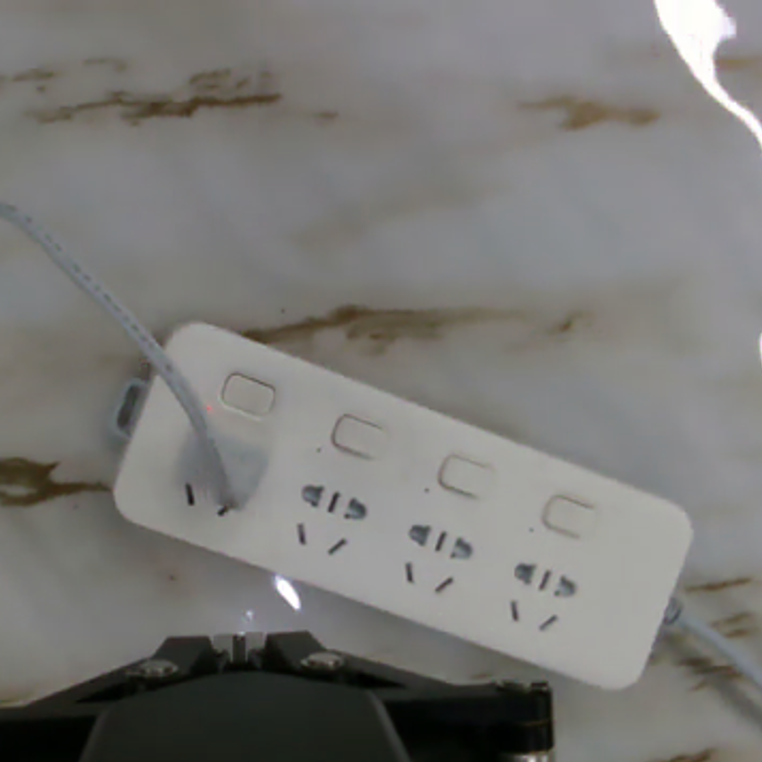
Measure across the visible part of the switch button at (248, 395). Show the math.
True size ≈ 1.8 cm
Edges: (223, 387), (271, 404)
Size in pixels = √((271 - 223)² + (404 - 387)²) = 51 px
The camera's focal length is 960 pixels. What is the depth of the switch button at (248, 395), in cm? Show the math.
Depth = focal length × true size / size in pixels = 960 × 1.8 / 51 = 33.9 cm
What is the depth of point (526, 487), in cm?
34.8
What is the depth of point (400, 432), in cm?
33.9
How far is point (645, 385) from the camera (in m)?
0.384
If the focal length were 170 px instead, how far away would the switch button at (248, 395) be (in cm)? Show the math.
Depth = focal length × true size / size in pixels = 170 × 1.8 / 51 = 6.0 cm
